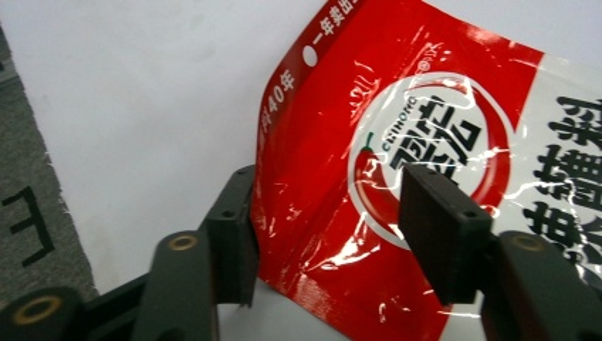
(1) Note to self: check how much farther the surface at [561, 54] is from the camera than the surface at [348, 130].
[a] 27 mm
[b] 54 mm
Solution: a
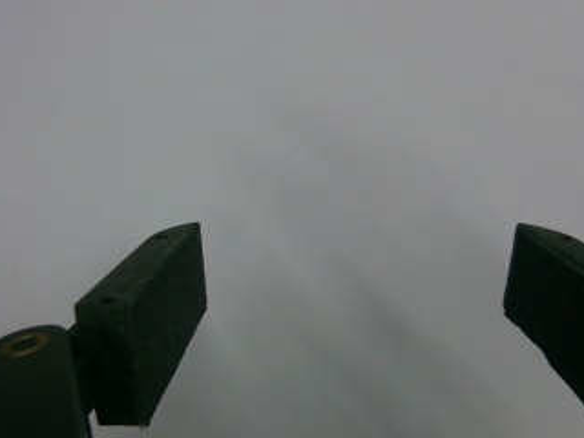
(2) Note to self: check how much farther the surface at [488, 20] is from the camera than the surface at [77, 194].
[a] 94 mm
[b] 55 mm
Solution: a
